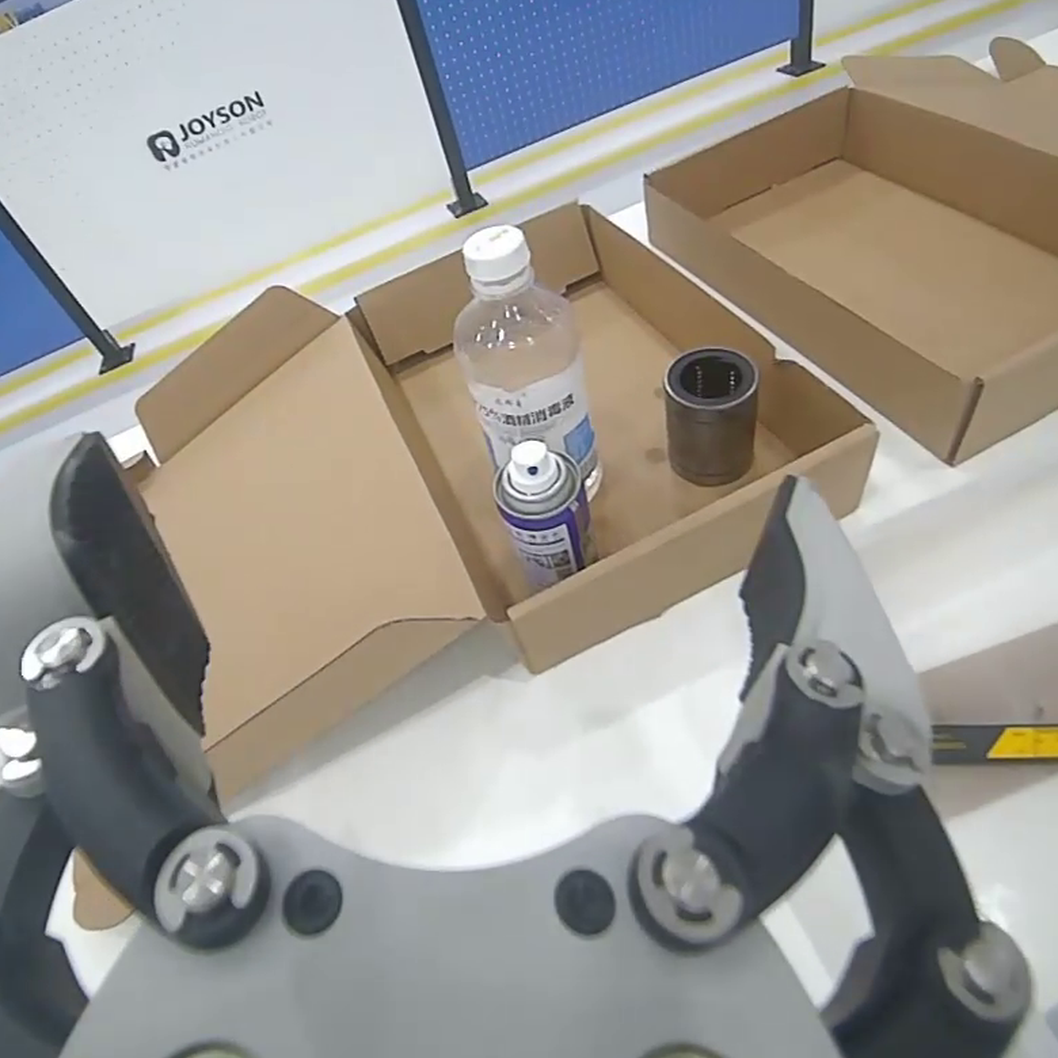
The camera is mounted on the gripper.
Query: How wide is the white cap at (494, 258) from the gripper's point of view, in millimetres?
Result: ~31 mm.
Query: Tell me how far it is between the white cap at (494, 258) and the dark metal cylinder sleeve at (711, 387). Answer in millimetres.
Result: ~167 mm.
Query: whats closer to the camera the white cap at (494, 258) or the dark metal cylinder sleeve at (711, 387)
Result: The white cap.
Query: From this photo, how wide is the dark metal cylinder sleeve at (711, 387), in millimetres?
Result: ~47 mm.
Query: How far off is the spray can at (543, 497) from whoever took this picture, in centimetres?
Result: ~30.2 cm.
